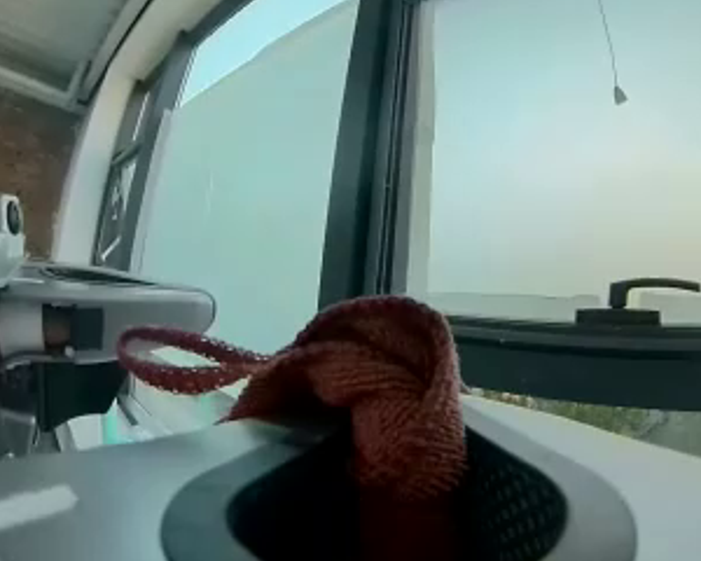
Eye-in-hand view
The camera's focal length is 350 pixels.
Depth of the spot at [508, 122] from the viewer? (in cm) 56.6 cm
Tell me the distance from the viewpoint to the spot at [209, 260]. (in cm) 128.9 cm
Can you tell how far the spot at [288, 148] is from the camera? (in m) 1.010 m
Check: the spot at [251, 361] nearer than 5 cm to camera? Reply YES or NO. NO
